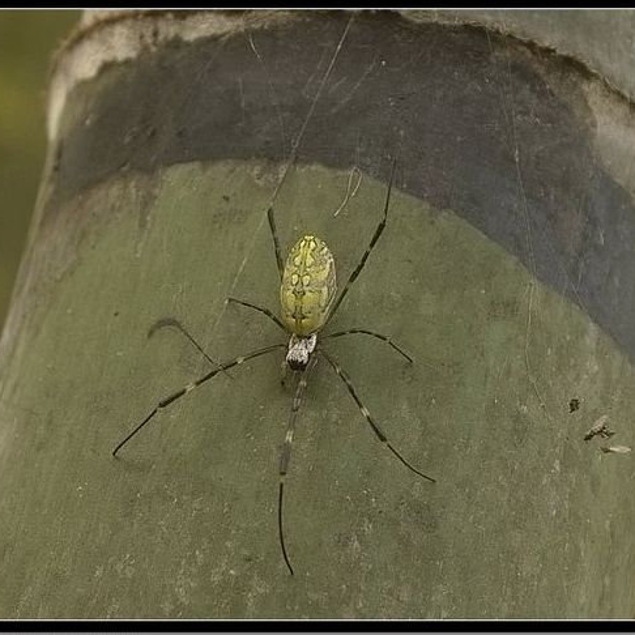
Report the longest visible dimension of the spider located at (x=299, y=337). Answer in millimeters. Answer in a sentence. The overall length of the spider located at (x=299, y=337) works out to 72 mm.
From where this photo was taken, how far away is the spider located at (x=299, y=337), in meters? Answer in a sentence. In this image, the depth of the spider located at (x=299, y=337) is roughly 0.284 m.
